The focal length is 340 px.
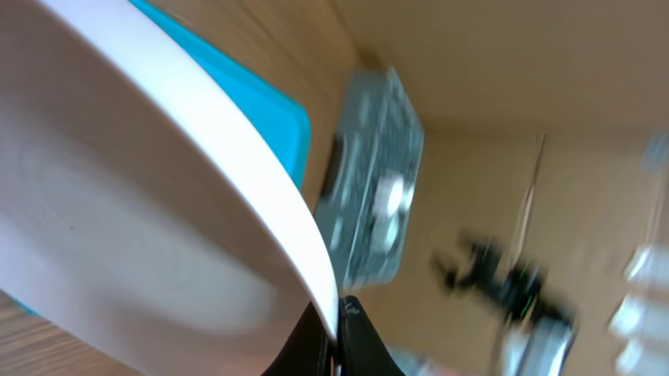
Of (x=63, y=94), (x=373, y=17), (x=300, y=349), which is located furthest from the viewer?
(x=373, y=17)

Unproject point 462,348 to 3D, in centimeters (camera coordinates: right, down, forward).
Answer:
(39.7, 49.8, 105.7)

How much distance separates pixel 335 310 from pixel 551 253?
1.166 metres

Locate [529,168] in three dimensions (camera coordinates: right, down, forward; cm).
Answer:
(61.9, -6.6, 107.9)

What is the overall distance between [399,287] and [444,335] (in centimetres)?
20.1

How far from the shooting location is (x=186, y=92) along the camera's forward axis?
58mm

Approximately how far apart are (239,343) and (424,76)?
83.3 cm

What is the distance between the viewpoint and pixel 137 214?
0.422 feet

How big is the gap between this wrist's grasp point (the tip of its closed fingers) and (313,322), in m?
0.022

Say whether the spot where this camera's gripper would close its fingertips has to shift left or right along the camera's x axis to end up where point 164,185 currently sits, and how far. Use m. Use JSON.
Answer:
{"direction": "left", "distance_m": 0.055}

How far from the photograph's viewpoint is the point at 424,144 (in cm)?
120.7

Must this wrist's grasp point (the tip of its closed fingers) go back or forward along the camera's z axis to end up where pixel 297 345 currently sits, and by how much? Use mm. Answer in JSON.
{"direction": "back", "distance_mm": 31}

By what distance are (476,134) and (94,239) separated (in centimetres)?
118.2

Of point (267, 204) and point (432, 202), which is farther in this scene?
point (432, 202)

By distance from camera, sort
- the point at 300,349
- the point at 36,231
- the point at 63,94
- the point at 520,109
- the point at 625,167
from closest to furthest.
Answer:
the point at 300,349 < the point at 63,94 < the point at 36,231 < the point at 520,109 < the point at 625,167

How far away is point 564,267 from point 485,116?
1.684ft

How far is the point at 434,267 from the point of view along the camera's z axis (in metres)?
1.126

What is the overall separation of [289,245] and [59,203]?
0.381 feet

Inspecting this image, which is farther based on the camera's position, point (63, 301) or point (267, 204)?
point (63, 301)

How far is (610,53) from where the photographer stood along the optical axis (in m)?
0.607

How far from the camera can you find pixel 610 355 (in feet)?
3.051

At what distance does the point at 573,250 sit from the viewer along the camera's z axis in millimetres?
1009

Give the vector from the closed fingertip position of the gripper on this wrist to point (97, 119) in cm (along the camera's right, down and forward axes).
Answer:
(-6.8, -5.4, 0.2)

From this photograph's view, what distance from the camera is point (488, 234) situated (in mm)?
1094

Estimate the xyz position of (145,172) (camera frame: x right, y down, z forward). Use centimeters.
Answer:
(-6.2, -0.5, 11.0)

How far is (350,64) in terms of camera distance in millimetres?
784

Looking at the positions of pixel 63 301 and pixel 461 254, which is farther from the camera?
pixel 461 254
